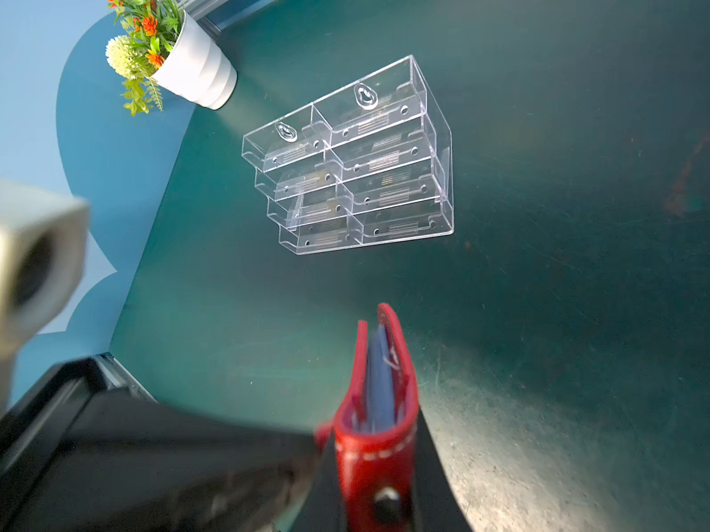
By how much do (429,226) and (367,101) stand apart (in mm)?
120

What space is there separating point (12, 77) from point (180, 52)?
0.276 metres

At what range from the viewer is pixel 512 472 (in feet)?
0.685

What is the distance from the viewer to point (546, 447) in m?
0.202

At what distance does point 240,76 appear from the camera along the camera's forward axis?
0.591 metres

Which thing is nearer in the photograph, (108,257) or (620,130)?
(620,130)

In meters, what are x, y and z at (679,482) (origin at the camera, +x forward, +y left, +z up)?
(0.166, -0.181, -0.113)

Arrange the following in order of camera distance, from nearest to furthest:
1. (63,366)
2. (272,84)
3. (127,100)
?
(63,366)
(272,84)
(127,100)

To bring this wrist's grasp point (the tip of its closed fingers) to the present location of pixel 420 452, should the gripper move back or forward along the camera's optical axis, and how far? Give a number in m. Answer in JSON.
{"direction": "back", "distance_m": 0.020}

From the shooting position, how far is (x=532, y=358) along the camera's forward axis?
0.712 ft

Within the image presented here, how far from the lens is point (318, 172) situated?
0.318 meters

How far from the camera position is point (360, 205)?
1.020ft

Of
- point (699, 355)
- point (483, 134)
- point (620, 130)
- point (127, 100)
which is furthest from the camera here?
point (127, 100)

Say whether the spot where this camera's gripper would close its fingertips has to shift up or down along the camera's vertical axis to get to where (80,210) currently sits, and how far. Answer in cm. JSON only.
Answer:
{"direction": "up", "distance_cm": 6.1}

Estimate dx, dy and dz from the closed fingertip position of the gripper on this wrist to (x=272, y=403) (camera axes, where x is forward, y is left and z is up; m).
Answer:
(0.248, 0.095, -0.097)

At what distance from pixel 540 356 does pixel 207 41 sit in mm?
687

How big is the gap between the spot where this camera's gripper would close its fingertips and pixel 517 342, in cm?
17.5

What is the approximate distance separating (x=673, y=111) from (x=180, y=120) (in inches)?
32.05

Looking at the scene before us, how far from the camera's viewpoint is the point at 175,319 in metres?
0.508

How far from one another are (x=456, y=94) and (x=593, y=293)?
0.220 meters

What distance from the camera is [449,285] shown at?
0.263 meters

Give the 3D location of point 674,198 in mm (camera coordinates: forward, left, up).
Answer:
(192, -214, 42)

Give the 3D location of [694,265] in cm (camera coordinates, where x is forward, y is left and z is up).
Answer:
(18.0, -21.2, 0.0)

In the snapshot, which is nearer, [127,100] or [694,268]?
[694,268]

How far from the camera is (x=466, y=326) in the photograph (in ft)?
0.810

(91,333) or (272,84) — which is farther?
(91,333)

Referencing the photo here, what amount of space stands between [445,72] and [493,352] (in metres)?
0.275
